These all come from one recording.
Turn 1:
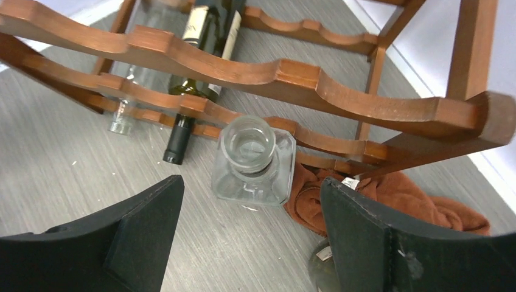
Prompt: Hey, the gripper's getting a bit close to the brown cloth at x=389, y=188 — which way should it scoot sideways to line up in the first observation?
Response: right

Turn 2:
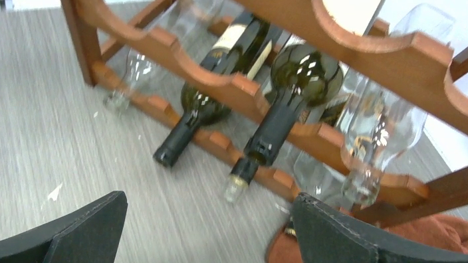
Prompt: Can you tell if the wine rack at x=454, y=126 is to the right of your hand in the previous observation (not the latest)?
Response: yes

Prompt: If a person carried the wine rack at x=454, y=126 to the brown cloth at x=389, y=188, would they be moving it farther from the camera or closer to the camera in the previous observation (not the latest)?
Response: farther

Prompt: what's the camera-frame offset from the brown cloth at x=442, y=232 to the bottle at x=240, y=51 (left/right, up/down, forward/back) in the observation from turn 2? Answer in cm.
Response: 26.3 cm to the left / 24.4 cm up / 2.3 cm forward

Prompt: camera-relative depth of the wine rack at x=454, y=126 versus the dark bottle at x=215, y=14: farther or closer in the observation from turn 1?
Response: closer

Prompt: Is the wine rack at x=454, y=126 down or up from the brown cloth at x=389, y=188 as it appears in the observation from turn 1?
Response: up

